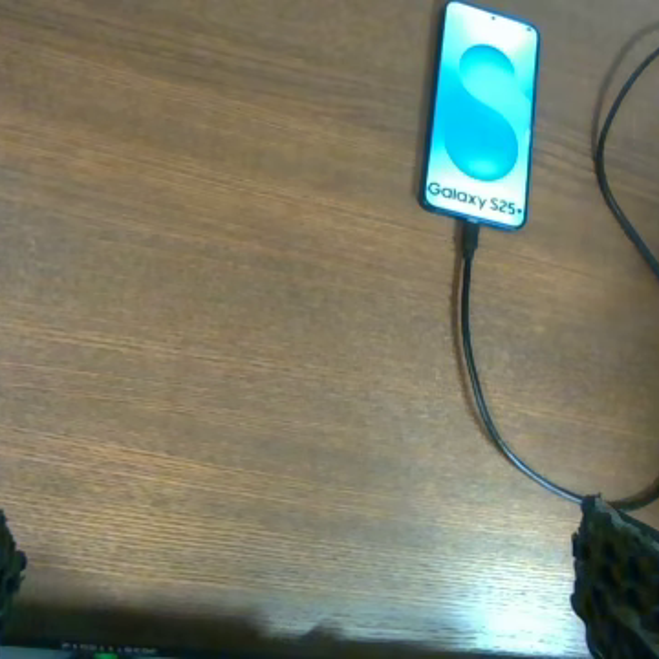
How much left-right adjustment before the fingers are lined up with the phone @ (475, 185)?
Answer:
115 millimeters to the right.
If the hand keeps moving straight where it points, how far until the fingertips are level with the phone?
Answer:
323 millimeters.
